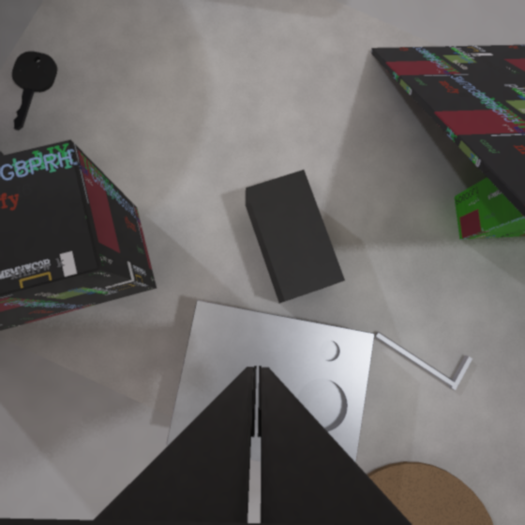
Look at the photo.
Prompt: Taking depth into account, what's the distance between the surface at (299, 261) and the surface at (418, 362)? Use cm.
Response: 10.4 centimetres.

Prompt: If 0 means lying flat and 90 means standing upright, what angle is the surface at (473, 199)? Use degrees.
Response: 90°.

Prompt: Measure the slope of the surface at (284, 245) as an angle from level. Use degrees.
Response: 0°.

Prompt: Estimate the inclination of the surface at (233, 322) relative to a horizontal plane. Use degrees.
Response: 0°.

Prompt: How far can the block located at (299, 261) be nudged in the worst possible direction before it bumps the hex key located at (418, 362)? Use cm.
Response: 4.1 centimetres.

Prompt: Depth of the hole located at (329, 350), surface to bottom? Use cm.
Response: 0.3 centimetres.

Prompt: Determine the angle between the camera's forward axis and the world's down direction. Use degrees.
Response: 9°.

